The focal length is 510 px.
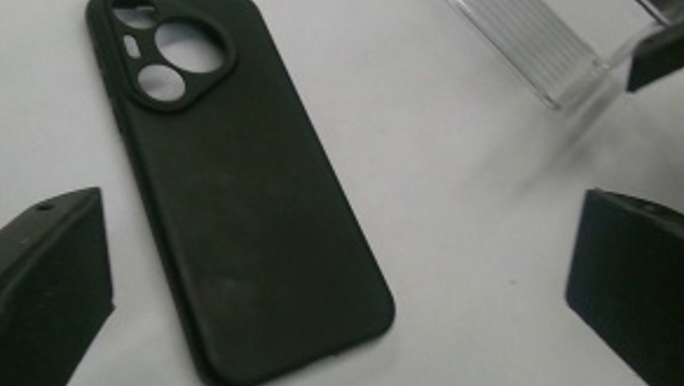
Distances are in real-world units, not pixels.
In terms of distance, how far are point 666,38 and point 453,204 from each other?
0.404 feet

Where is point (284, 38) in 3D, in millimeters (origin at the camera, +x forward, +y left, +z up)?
(247, 28, 75)

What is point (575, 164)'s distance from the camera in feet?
1.015

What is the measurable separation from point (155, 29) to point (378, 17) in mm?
135

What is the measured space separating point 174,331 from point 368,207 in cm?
9.8

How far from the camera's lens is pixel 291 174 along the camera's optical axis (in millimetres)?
197

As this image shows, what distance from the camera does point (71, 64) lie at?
185 millimetres

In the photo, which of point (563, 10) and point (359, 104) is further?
point (563, 10)

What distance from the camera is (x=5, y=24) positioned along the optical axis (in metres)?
0.180

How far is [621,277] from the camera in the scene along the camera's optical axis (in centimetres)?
9.5

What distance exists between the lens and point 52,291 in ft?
0.231

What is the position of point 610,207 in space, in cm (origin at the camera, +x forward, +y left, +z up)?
(9.6, -4.8, -0.3)

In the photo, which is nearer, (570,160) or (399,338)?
(399,338)

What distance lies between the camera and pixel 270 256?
17.6 centimetres

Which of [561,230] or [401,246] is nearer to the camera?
[401,246]

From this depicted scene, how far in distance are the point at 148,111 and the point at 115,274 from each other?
6.1cm

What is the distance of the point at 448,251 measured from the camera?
23.1 cm

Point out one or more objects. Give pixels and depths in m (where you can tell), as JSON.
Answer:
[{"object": "clear stand", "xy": [539, 3]}, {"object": "case", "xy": [242, 178], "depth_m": 0.185}]
